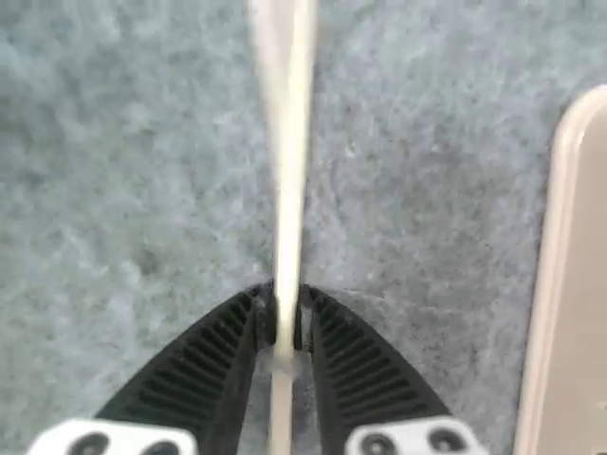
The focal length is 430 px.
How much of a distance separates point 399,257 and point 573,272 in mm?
63

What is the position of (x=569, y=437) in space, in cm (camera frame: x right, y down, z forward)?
(10.4, 8.3, 16.5)

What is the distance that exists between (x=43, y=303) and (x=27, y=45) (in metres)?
0.068

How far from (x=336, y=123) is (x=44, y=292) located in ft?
0.313

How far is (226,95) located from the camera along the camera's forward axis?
0.120 meters

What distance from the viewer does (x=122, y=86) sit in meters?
0.114

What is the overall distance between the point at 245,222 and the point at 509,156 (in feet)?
0.293

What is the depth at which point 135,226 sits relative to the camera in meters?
0.122

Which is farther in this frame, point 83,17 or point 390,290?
point 390,290

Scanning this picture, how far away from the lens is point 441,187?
5.49 inches

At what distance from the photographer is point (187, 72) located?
117 millimetres

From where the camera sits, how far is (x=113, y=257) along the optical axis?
0.122 meters

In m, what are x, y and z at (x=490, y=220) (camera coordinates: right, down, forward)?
(0.065, -0.001, 0.146)

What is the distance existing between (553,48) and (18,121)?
15.8cm

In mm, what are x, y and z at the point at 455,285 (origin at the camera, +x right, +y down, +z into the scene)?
(54, 21, 148)

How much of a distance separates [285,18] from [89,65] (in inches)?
2.10

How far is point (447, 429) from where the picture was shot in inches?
2.94

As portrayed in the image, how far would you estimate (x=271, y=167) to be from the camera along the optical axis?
12.7 cm

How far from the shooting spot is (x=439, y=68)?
0.131 meters
